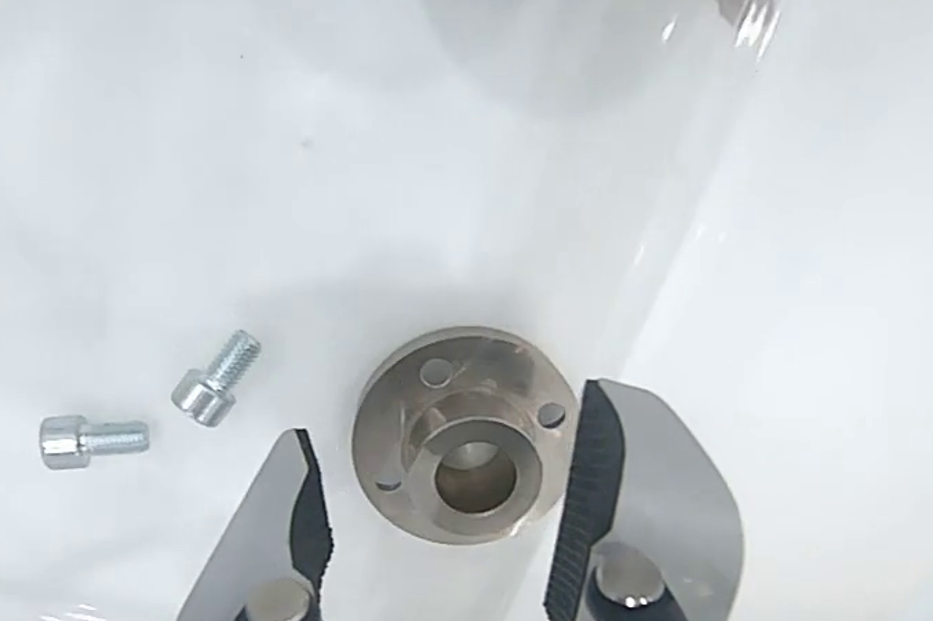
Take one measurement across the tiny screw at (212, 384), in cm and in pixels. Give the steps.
Actual size: about 2.4 cm
Edges: (190, 416), (248, 333)
Apparent size = sqrt((248 - 190)^2 + (416 - 333)^2) = 101 px
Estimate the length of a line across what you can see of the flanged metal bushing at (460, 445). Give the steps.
Actual size: about 5.0 cm
Edges: (445, 543), (480, 328)
Apparent size = sqrt((480 - 445)^2 + (543 - 328)^2) = 218 px
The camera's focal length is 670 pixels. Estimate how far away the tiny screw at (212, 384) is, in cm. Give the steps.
Distance from the camera = focal length * actual size / apparent size = 670 * 2.4 / 101 = 15.9 cm
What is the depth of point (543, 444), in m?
0.147
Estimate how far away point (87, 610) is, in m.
0.176
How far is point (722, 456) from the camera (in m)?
0.175
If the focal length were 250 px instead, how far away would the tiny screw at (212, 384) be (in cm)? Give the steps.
Distance from the camera = focal length * actual size / apparent size = 250 * 2.4 / 101 = 5.9 cm
